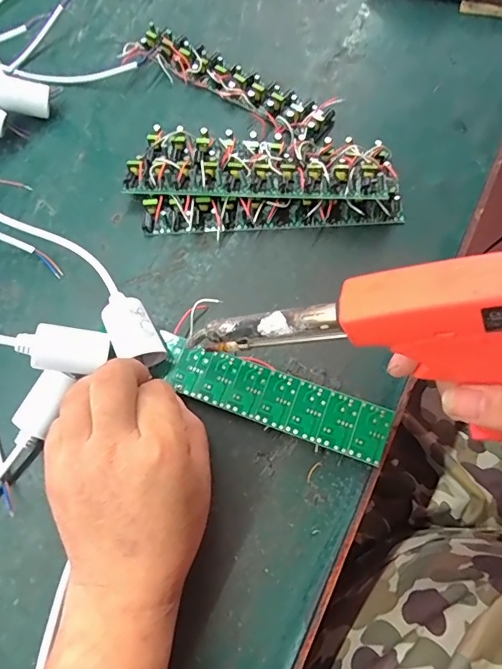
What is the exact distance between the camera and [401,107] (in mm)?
415

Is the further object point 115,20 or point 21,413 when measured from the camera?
point 115,20

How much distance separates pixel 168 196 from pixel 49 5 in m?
0.30

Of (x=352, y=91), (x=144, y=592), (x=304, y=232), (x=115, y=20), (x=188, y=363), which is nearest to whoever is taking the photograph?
(x=144, y=592)

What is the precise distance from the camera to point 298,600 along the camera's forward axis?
0.895 feet

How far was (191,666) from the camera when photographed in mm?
262

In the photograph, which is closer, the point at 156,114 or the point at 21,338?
the point at 21,338

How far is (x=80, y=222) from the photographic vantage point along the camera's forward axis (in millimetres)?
375

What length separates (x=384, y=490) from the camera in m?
0.43

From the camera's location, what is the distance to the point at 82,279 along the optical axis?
35.7cm

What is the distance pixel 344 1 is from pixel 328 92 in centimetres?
12.9

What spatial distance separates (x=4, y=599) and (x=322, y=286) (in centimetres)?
28.9

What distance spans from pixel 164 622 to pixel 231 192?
0.28 metres

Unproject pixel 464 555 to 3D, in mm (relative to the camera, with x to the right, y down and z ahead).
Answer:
(154, 159, 334)

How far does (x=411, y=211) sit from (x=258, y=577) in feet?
0.95

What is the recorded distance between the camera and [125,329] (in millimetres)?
299

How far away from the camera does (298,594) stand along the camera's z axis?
0.899 feet

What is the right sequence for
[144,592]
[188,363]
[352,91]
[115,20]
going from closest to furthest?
[144,592] → [188,363] → [352,91] → [115,20]

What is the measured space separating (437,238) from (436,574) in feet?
0.80

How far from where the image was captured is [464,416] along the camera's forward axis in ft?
0.76

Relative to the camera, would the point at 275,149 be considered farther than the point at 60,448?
Yes

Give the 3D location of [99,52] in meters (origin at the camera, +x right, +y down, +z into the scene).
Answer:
(-0.146, -0.272, 0.446)

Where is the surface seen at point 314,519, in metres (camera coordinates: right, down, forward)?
(0.040, 0.116, 0.289)
